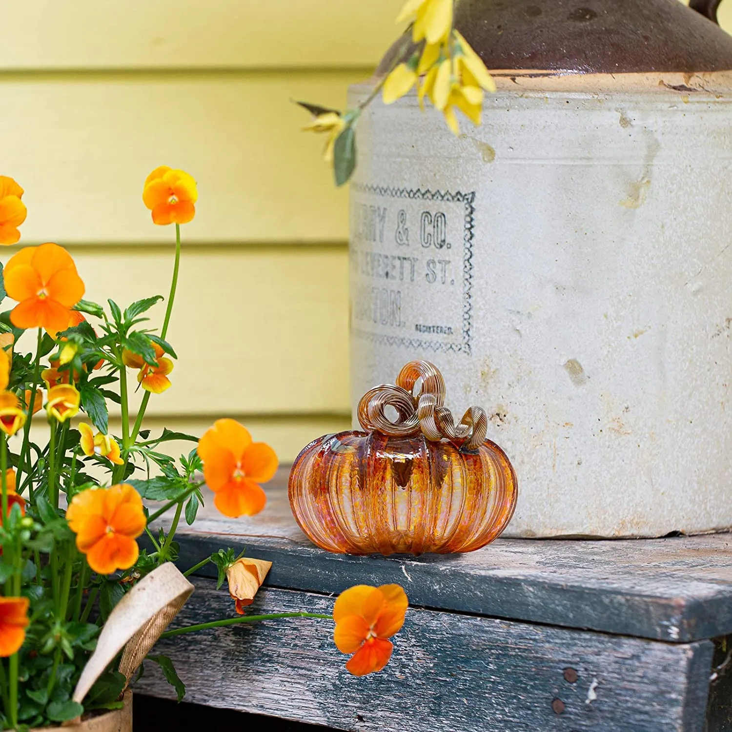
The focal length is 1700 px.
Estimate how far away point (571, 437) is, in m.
1.087
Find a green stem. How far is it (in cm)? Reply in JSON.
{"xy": [163, 336], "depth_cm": 96.7}
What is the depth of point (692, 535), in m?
1.120
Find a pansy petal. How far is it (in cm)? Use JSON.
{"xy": [240, 499], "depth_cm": 85.7}
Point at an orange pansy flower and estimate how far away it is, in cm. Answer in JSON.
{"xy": [235, 468], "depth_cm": 86.2}
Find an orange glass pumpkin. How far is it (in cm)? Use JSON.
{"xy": [405, 476], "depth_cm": 100.4}
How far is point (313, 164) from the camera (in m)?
1.364
